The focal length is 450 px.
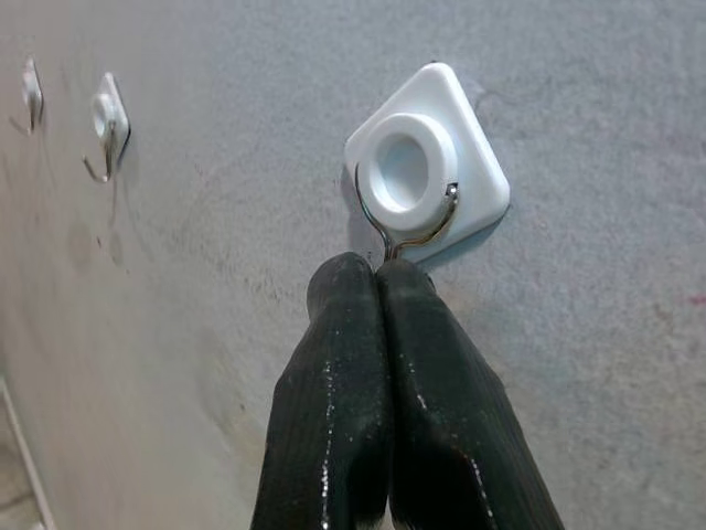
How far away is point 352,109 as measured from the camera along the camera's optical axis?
0.133m

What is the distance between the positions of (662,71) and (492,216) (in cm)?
4.1

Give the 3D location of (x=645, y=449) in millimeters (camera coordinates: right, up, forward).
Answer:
(59, -39, 89)

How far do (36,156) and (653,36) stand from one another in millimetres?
568

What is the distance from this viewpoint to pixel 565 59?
90mm

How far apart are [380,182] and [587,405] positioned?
0.073 metres

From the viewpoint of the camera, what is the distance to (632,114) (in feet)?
0.272

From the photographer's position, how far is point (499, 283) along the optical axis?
0.352 ft

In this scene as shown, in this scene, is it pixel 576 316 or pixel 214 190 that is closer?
pixel 576 316

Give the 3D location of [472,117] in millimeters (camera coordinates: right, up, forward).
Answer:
(28, 33, 103)

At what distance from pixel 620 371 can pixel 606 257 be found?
24 millimetres

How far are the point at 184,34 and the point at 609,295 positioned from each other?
20.3cm

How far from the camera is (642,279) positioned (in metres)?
0.085

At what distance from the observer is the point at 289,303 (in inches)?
6.90

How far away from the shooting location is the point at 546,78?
0.304ft

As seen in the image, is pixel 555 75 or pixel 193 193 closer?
pixel 555 75

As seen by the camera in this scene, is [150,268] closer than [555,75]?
No

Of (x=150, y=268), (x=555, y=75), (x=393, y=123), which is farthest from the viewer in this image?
(x=150, y=268)

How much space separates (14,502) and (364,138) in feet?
4.089

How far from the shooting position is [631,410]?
3.56 inches

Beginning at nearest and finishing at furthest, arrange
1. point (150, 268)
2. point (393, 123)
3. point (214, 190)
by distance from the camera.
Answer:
point (393, 123) → point (214, 190) → point (150, 268)

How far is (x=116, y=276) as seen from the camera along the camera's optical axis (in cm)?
33.0

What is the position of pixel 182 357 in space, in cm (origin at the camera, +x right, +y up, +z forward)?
(-10.0, -5.7, 26.0)
